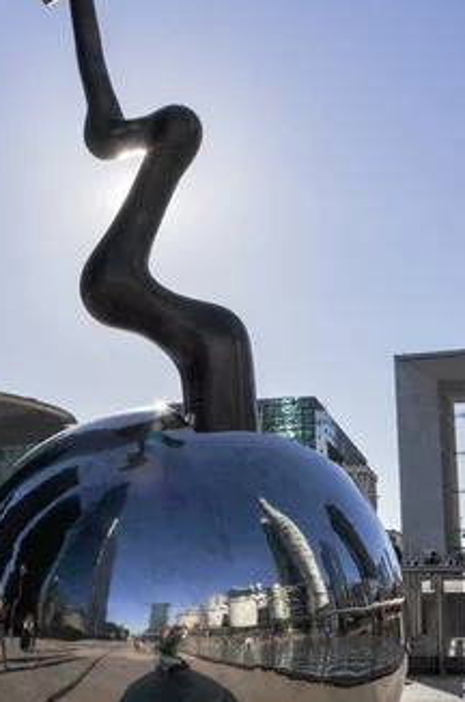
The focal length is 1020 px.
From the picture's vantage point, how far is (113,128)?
4.76 metres

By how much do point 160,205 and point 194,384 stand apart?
3.06 ft

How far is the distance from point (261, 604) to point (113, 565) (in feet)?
1.74

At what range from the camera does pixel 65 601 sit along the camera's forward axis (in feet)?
11.6

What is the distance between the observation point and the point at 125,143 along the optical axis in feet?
15.6

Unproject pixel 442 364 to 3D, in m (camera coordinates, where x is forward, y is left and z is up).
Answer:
(54.31, -11.01, -0.74)

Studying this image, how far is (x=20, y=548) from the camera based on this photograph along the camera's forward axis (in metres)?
3.73

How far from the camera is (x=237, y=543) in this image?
3.55 meters

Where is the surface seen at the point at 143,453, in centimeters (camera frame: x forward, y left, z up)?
(378, 33, -38)

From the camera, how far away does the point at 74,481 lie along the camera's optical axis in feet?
12.4

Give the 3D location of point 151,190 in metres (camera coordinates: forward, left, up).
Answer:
(4.63, 0.37, 0.73)

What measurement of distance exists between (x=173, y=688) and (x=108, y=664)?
23 centimetres

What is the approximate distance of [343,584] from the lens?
149 inches

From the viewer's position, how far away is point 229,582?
3.49 meters

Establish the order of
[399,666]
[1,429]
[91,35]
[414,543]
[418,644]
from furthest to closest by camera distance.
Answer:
[414,543]
[1,429]
[418,644]
[91,35]
[399,666]

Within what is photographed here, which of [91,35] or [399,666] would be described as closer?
[399,666]

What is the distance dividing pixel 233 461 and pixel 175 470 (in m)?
0.23

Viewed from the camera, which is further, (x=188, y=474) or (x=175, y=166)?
(x=175, y=166)

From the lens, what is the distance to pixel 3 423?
132 ft

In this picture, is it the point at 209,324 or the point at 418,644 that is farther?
the point at 418,644

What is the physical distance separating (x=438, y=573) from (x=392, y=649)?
9730mm

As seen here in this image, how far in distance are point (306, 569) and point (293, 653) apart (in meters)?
0.29

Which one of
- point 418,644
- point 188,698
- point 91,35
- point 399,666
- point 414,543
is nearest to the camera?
point 188,698
